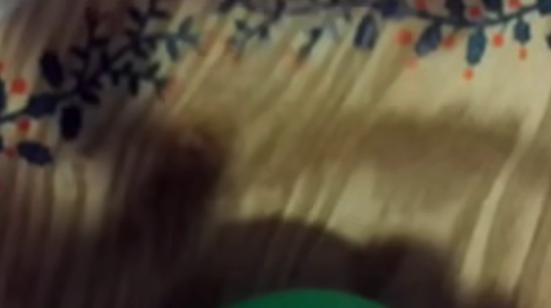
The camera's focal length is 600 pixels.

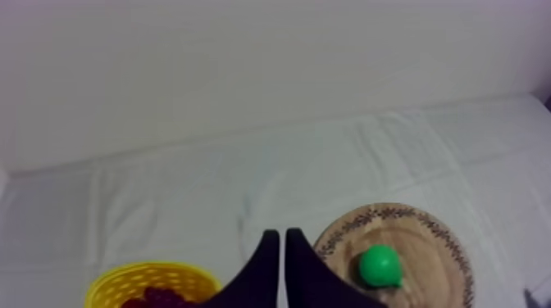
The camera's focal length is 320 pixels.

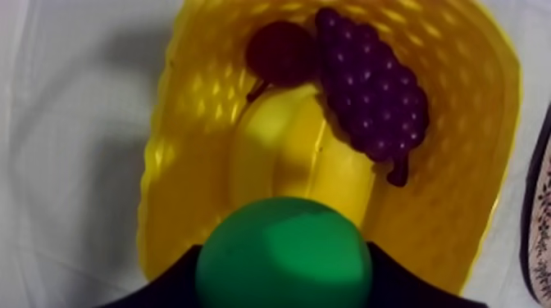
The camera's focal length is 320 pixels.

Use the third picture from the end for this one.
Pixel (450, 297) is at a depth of 147 millimeters.
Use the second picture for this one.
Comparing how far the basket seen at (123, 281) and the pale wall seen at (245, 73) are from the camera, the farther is the pale wall.
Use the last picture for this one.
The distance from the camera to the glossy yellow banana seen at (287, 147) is 234 millimeters.
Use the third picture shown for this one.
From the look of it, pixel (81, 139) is 286 millimeters from the camera.
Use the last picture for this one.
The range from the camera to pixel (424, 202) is 201 millimeters.
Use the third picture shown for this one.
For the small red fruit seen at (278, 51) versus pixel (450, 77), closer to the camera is pixel (450, 77).
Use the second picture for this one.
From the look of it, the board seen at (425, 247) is 504 millimeters from the camera.
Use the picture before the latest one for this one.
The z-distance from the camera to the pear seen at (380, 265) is 448 millimeters.
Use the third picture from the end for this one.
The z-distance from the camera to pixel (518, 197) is 142 millimeters.
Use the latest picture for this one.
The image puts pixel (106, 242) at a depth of 301 millimeters.
